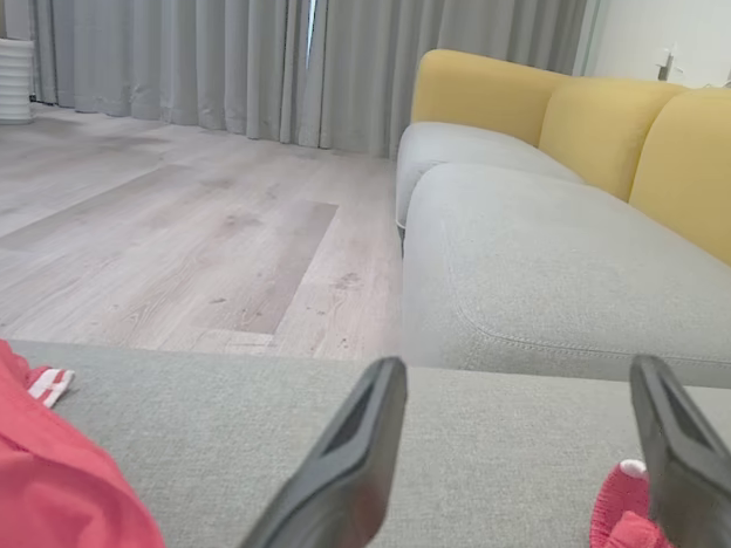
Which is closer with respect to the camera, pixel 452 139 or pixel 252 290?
pixel 252 290

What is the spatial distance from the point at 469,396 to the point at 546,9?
3461 millimetres

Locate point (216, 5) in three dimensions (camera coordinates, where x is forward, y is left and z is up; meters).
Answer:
(3.424, 0.753, 1.411)

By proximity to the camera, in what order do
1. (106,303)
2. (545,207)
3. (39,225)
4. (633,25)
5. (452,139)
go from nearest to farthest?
(545,207), (106,303), (39,225), (452,139), (633,25)

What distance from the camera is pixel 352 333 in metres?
1.286

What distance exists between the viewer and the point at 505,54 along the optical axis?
3.364 m

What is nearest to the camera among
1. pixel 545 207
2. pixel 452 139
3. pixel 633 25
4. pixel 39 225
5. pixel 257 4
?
pixel 545 207

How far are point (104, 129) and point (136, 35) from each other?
662 mm

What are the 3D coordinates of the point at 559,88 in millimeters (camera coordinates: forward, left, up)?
(2458, -837, 818)

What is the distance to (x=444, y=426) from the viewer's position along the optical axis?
0.328 metres

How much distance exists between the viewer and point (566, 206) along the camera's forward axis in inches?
42.08

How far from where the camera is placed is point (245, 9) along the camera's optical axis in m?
3.406

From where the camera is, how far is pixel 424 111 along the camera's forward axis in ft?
8.984

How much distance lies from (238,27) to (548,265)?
3.139 m

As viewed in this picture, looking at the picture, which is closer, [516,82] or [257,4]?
[516,82]

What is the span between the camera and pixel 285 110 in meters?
3.545

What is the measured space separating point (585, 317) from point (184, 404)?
0.421 meters

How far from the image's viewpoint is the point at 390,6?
3350 mm

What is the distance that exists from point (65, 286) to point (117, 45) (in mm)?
2536

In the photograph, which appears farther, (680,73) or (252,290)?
(680,73)

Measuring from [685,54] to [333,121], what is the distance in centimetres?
208.6

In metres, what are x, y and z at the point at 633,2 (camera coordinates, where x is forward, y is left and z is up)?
(2.514, -1.206, 1.257)

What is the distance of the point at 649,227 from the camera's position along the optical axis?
107.3 centimetres
